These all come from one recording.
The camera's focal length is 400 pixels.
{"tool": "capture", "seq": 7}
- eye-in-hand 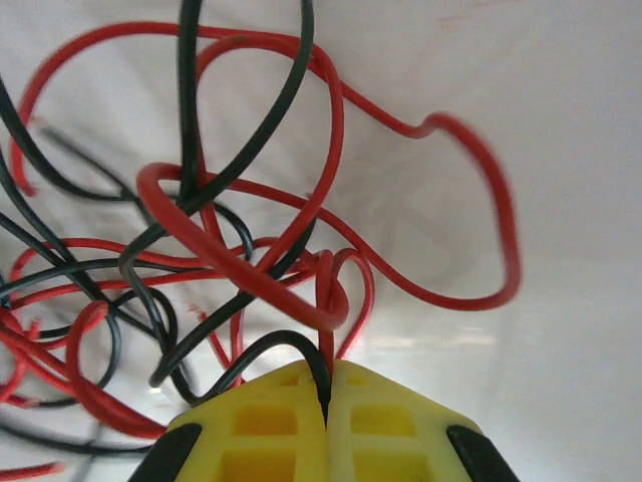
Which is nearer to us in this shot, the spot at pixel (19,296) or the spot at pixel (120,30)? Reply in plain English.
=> the spot at pixel (120,30)
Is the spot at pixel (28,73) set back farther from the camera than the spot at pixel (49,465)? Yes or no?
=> No.
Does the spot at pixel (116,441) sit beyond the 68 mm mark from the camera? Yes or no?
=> Yes.
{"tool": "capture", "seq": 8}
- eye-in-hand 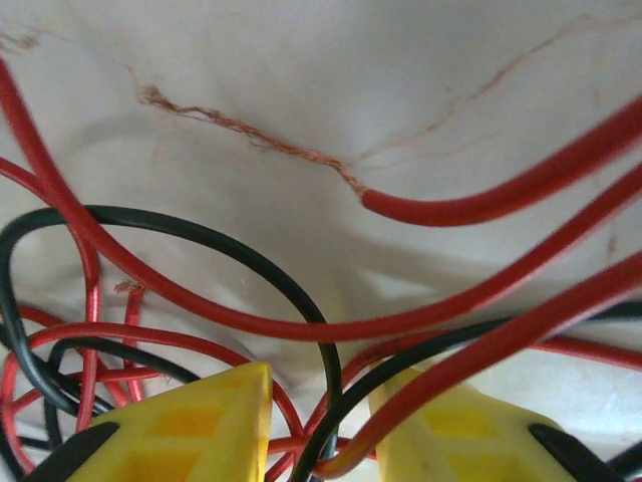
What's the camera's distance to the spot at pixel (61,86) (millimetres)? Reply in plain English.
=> Maybe 76 mm.
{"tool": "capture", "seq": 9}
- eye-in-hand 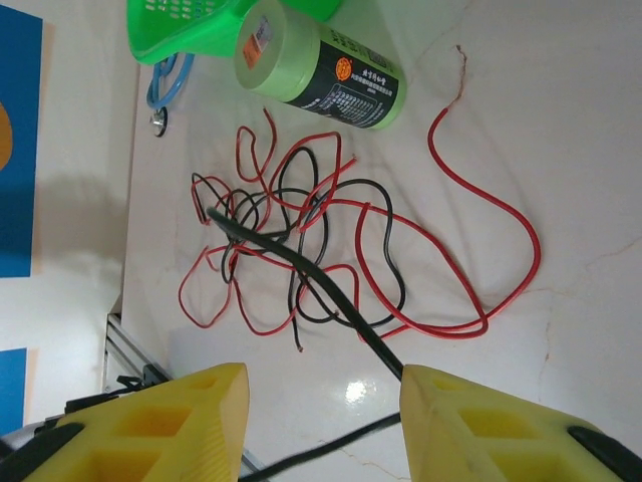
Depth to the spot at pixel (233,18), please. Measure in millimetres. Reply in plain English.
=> Maybe 263 mm.
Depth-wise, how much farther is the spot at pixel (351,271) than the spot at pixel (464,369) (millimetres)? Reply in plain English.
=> The spot at pixel (351,271) sits 67 mm further back.
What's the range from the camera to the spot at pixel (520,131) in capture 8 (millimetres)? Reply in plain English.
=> About 61 mm.
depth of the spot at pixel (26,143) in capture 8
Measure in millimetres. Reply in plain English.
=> Around 78 mm.
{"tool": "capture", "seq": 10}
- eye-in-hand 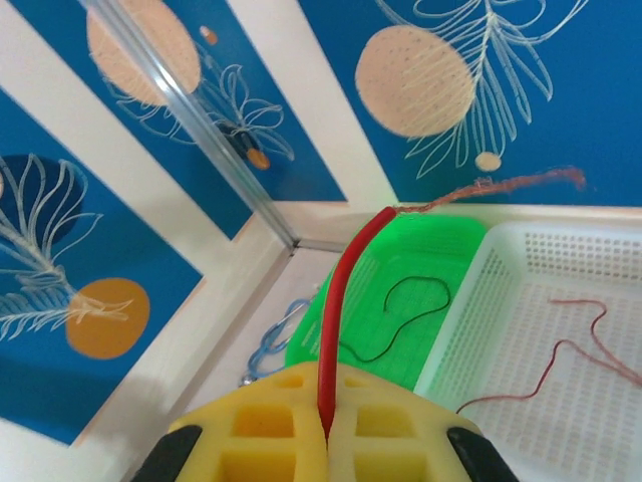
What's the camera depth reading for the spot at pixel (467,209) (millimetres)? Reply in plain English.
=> Maybe 674 mm.
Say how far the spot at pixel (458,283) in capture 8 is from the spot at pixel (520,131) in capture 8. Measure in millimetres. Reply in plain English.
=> Approximately 29 mm.
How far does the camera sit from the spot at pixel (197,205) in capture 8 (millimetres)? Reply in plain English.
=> Estimated at 81 mm.
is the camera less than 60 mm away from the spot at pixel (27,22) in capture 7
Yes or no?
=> No.
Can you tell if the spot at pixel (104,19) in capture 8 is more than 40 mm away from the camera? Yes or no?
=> Yes.
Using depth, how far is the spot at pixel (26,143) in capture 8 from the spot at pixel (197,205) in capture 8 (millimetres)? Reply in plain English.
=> About 36 mm, straight-line.
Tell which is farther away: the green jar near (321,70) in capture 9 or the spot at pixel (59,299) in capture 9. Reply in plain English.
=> The spot at pixel (59,299) in capture 9 is more distant.
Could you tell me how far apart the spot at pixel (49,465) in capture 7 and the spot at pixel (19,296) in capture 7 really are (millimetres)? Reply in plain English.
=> Estimated: 80 mm.
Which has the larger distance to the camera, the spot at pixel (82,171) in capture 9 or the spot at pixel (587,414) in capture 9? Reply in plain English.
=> My answer is the spot at pixel (82,171) in capture 9.
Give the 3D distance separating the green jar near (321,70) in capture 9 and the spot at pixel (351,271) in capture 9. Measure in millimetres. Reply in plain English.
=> They're about 147 mm apart.
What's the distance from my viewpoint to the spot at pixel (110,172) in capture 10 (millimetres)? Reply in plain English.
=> It's about 760 mm away.
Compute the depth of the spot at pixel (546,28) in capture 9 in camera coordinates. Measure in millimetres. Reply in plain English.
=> Maybe 206 mm.
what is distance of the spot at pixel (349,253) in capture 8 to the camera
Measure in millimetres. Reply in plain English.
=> About 78 mm from the camera.
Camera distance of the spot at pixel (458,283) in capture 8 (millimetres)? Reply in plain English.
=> That's 75 mm.
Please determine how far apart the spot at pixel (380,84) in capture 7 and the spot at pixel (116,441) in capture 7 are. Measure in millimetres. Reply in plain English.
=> They're about 173 mm apart.
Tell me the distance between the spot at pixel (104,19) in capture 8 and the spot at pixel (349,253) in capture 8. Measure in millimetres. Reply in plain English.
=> roughly 60 mm
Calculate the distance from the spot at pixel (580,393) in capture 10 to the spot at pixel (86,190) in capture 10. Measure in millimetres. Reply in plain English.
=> The distance is about 857 mm.
